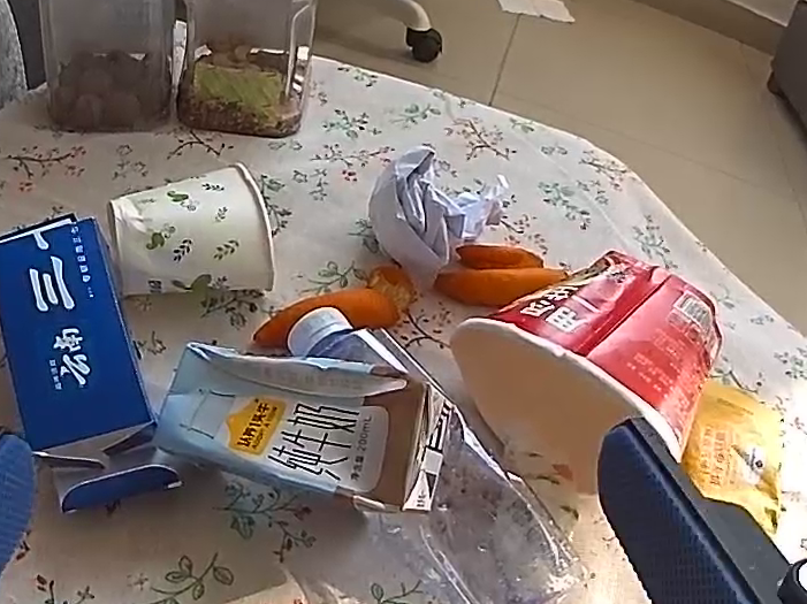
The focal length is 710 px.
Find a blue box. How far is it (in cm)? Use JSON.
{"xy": [71, 357], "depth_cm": 29.2}
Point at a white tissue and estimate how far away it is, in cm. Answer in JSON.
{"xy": [417, 221], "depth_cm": 37.7}
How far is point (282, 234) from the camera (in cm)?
43.5
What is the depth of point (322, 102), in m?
0.553
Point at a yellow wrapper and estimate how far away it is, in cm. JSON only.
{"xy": [736, 440], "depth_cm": 32.1}
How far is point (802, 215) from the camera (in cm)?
100.3
